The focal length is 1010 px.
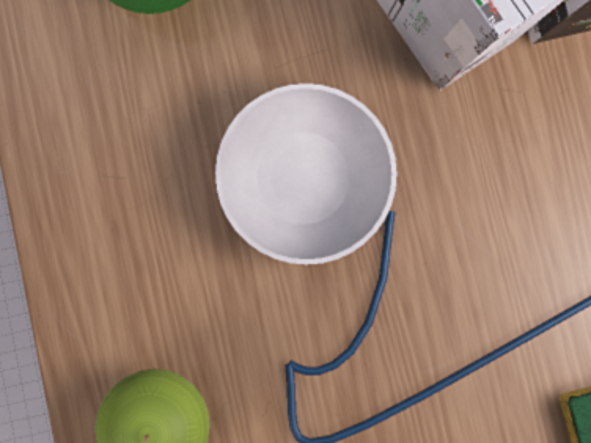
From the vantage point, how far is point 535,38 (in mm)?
669

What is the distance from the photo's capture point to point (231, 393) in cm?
66.5

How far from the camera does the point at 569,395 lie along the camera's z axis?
0.661m

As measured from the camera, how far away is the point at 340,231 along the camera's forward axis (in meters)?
0.655

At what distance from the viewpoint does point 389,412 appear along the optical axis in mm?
663

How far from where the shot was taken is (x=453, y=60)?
1.982 feet

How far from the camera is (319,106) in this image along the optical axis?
65.1 centimetres
